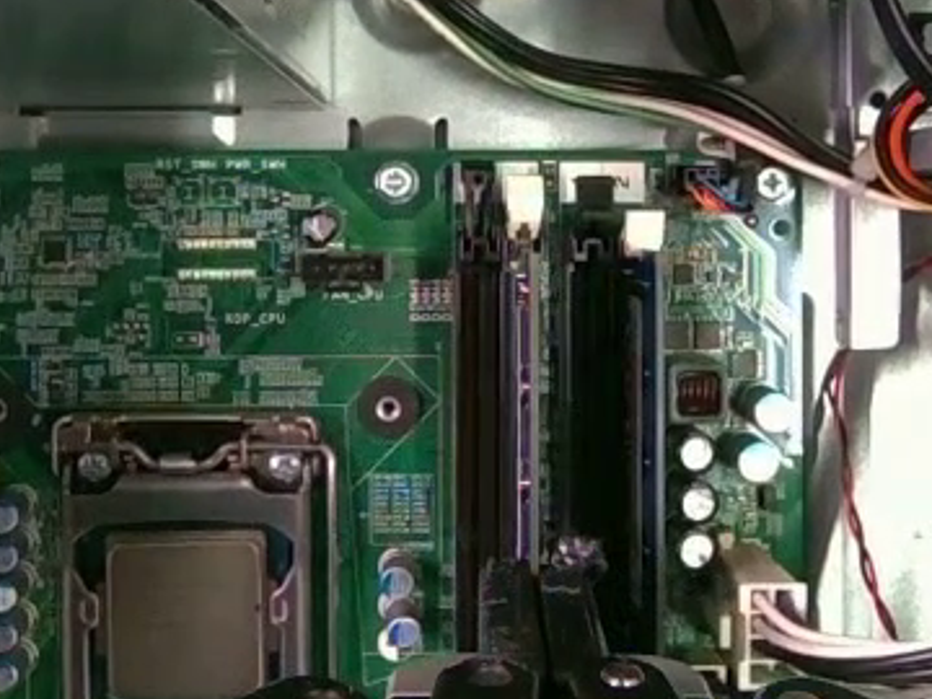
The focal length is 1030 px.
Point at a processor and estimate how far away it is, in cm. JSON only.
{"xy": [187, 620], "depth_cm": 19.1}
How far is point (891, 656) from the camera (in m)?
0.16
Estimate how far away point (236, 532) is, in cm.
19.2
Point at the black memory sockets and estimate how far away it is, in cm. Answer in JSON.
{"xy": [607, 397], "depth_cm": 18.7}
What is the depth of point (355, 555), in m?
0.20
